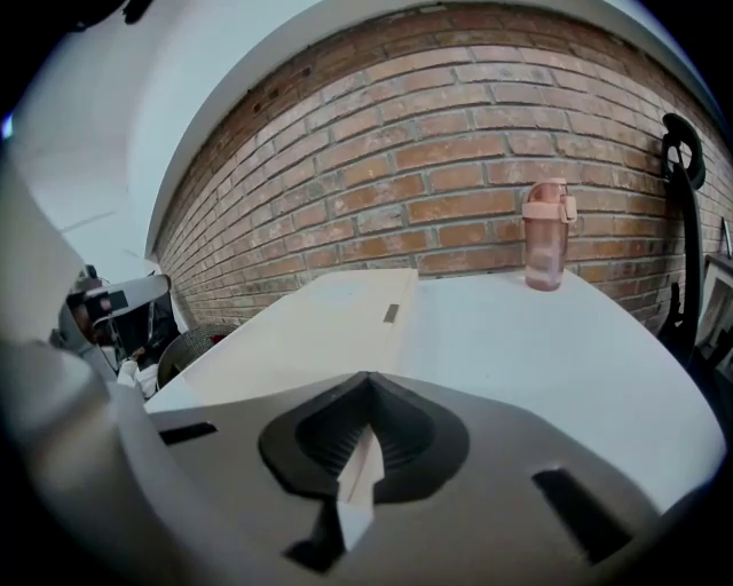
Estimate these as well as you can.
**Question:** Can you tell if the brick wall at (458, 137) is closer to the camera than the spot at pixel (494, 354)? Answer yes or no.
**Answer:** no

